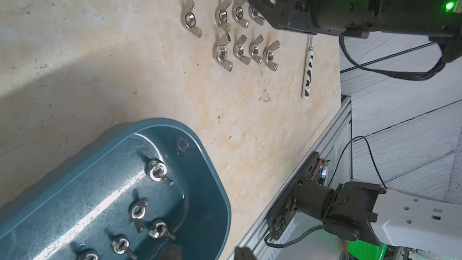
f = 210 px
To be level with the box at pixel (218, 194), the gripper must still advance 10 centimeters.
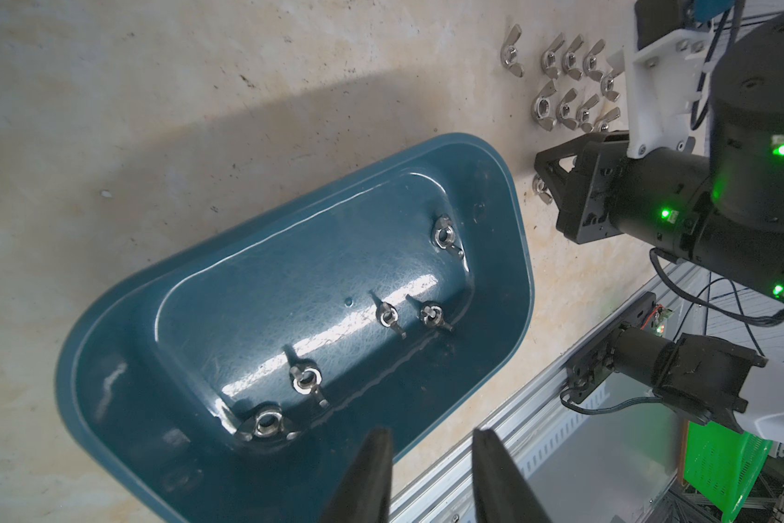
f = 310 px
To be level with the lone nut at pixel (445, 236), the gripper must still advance 18 centimeters.
